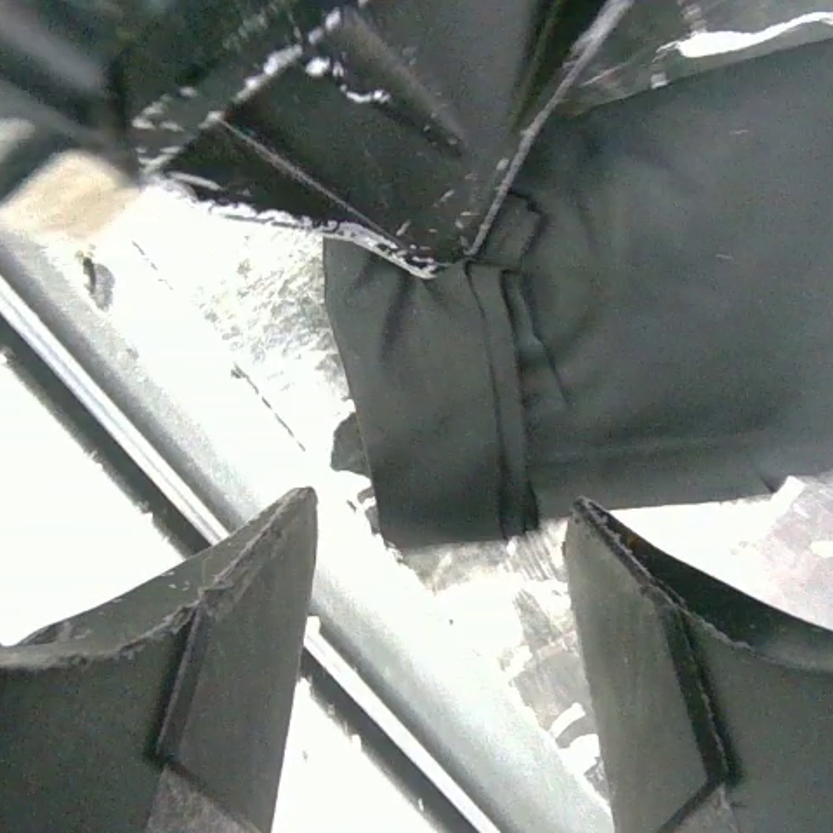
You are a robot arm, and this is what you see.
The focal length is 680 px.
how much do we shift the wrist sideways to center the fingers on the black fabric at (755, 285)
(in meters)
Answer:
0.070 meters right or so.
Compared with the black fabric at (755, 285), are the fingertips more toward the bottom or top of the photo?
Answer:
The fingertips are nearer the bottom of the photo than the black fabric at (755, 285).
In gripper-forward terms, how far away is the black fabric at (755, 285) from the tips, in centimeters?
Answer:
3.6 centimeters more.
